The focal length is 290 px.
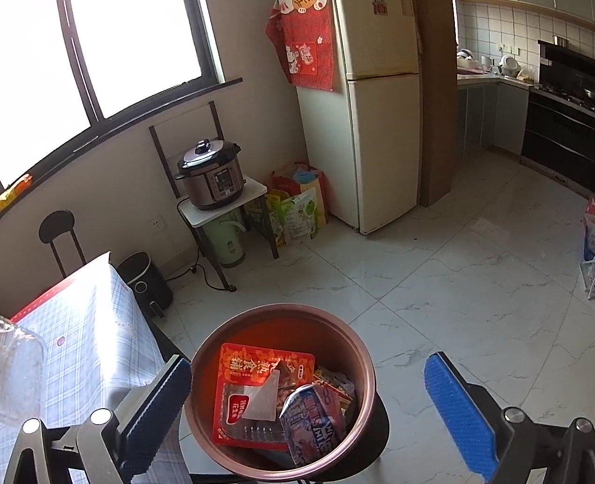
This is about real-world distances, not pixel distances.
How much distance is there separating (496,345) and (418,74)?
4.433 ft

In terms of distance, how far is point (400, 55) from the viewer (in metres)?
1.113

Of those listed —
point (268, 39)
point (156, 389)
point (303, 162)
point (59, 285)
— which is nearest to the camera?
point (156, 389)

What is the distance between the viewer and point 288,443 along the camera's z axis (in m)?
0.296

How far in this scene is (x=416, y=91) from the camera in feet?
4.182

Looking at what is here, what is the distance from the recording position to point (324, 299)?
1320 mm

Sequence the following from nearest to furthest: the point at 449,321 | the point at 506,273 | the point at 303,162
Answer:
the point at 449,321
the point at 506,273
the point at 303,162

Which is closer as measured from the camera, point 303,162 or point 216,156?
point 216,156

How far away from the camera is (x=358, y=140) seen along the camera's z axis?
4.079ft

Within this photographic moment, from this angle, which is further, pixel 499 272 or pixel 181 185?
pixel 181 185

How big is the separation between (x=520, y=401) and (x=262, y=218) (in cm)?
149.4

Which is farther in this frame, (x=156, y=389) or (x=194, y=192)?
(x=194, y=192)

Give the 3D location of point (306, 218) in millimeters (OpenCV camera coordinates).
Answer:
(48, -129, 1606)

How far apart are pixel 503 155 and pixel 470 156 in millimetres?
502

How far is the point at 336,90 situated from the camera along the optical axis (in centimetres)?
118.8

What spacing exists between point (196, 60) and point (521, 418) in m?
1.815

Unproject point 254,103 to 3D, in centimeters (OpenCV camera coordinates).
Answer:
(-24.7, -78.5, 149.7)

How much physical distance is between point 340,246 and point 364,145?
0.571 metres

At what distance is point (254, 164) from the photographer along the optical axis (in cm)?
168.2

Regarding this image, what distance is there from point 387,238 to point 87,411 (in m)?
1.546

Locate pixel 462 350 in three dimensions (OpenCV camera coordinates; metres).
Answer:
(0.672, 0.423, 0.976)

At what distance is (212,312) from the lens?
53.85 inches

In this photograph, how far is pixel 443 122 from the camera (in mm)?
1454
